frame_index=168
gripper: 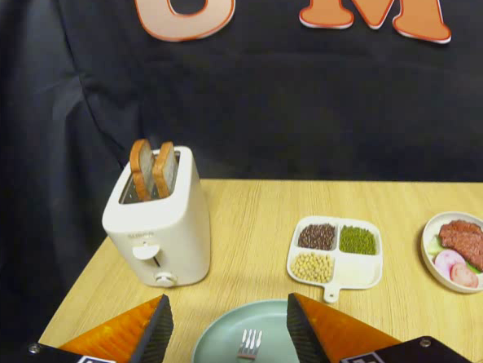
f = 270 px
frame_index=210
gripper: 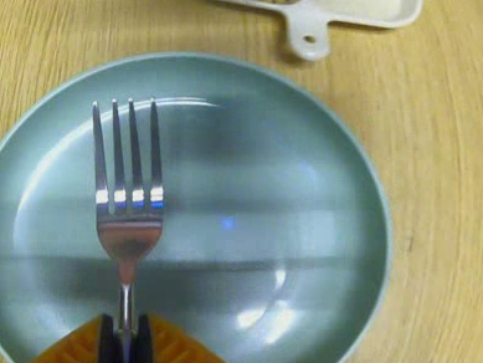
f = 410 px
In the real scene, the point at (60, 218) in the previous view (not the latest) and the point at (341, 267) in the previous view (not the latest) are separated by 0.82 metres, point to point.
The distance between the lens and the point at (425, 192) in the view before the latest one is 0.54 metres.
